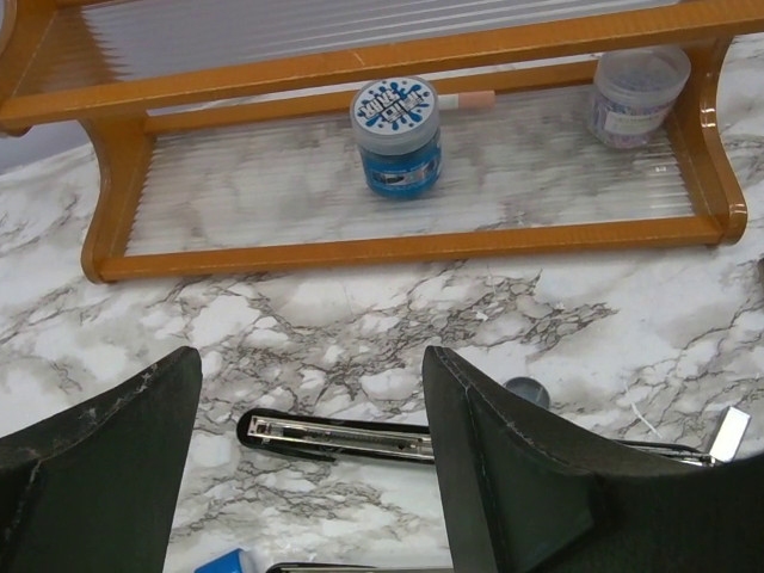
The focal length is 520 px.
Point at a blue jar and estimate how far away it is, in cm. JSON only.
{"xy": [395, 106], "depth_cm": 37.0}
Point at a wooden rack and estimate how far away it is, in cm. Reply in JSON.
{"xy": [54, 76], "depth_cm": 38.5}
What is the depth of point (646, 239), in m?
0.35
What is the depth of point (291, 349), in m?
0.39
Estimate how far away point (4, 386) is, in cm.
42.7
